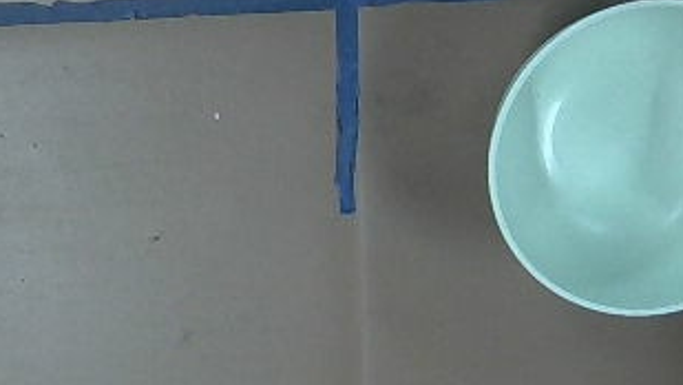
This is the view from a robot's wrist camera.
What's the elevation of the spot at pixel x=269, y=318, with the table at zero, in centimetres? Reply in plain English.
The spot at pixel x=269, y=318 is 0.0 cm above the table.
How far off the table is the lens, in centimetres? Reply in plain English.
The camera is 46.0 cm above the table.
